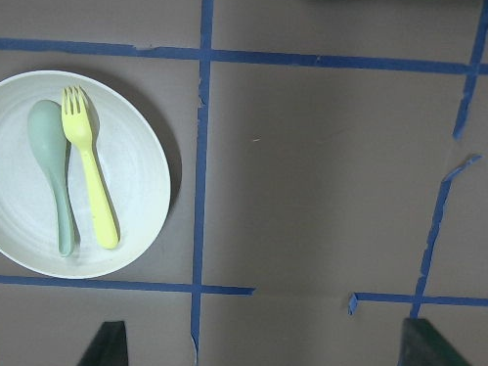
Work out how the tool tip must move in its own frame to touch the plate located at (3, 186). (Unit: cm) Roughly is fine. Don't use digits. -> Twenty-four centimetres to the left, one centimetre up, twenty-nine centimetres forward
